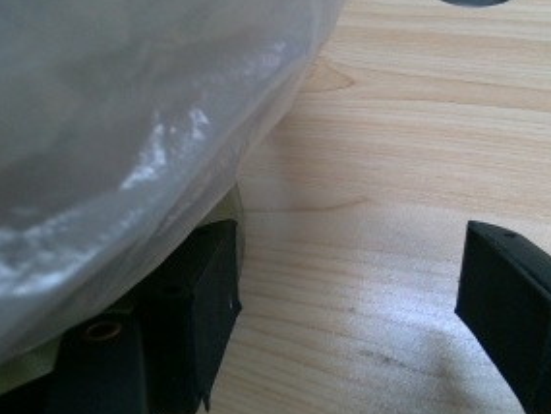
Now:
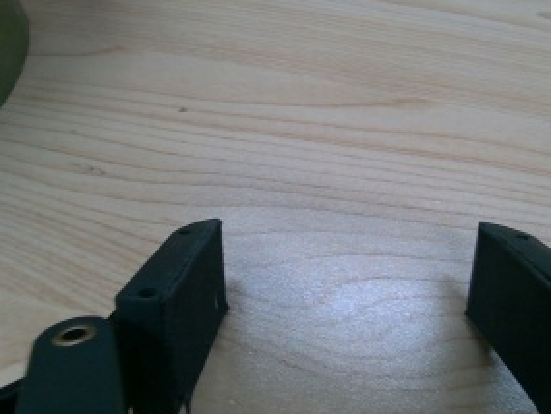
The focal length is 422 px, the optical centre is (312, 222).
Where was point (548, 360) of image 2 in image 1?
on the gripper
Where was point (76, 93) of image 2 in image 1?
[336, 258]
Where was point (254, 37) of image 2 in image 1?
[504, 180]
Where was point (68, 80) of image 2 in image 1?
[323, 241]
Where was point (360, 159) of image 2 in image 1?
out of view
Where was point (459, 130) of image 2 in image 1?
out of view
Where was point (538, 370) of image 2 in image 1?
on the gripper
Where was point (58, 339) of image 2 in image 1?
on the gripper
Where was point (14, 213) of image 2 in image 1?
out of view
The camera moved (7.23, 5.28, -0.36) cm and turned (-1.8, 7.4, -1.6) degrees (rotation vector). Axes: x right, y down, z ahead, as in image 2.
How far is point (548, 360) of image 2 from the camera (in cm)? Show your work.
Match in image 1: it moves with the camera, so can't triangulate
Estimated depth ≈ 7.0 cm
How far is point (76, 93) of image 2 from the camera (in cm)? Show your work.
Match in image 1: (336, 258)
Lens distortion: small
With the camera's turn undone = (336, 258) rotated by (1.8, -7.4, 1.6) degrees = (281, 245)
Shift in x = 281 - 76 = 205 px
Pixels from centre = 281 - 312 = -31 px
Depth = (focal length × move right - pixels from centre × move ahead) / shift = (422 × 7.23 - (-31) × (-0.36)) / 205 = (3051.06 - 11.16) / 205 = 3039.9 / 205 = 14.8 cm
